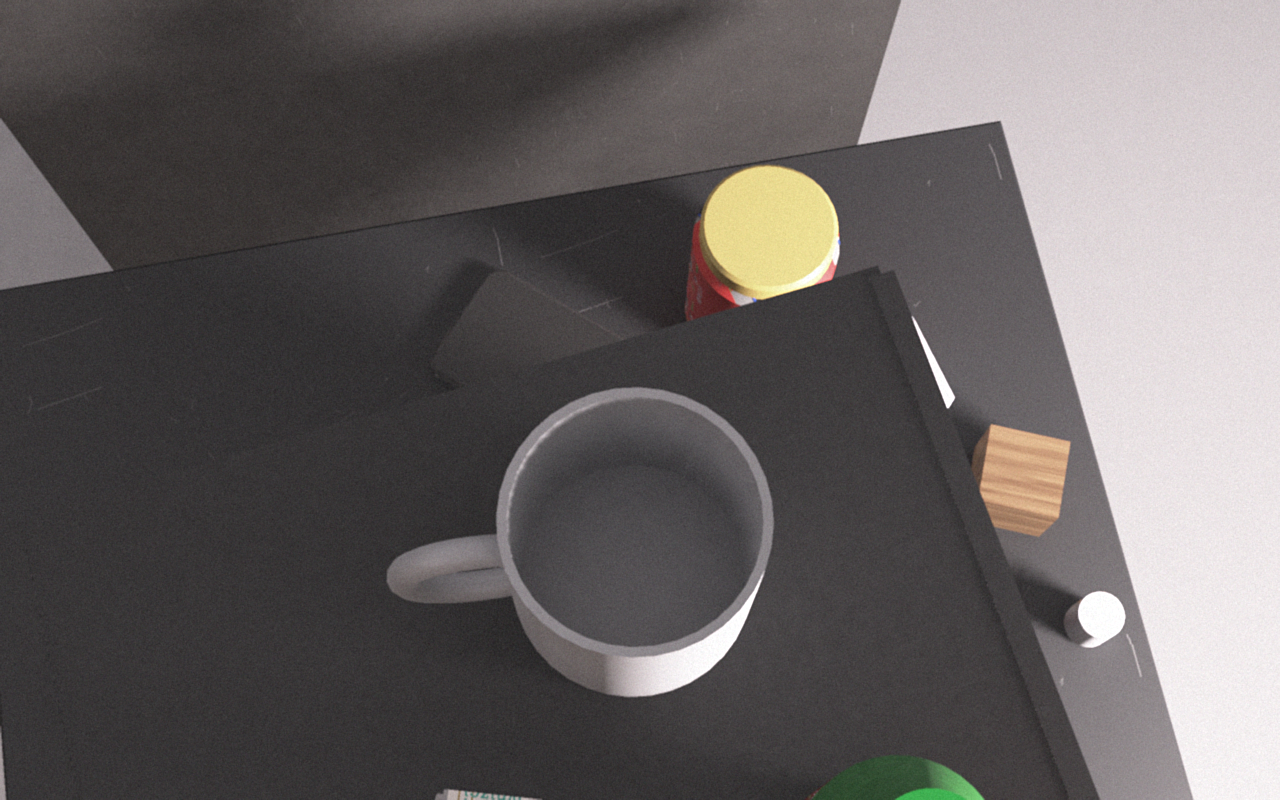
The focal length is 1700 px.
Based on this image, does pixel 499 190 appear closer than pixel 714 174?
No

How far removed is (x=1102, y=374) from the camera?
6.177ft

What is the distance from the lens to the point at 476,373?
0.931m

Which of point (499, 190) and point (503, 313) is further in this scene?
point (499, 190)

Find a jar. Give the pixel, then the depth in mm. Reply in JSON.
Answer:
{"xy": [760, 239], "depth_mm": 837}

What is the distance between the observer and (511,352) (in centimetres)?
93.5

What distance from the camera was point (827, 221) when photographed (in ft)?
2.758

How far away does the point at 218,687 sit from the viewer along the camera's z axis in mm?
560

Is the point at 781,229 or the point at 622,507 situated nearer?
the point at 622,507

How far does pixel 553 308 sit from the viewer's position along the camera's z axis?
37.14 inches

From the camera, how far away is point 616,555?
572mm

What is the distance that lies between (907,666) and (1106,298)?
142.9 cm

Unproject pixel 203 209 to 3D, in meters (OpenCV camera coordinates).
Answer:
(-0.335, -0.146, 1.303)

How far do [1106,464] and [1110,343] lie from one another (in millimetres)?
141

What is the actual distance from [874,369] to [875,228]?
38.6 centimetres

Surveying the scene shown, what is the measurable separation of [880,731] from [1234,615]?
1.366m

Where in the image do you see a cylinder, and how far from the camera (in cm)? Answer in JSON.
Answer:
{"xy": [1094, 619], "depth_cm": 87.3}

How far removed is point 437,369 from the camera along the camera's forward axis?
931 millimetres

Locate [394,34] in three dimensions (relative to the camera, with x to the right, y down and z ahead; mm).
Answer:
(-162, -241, 1117)
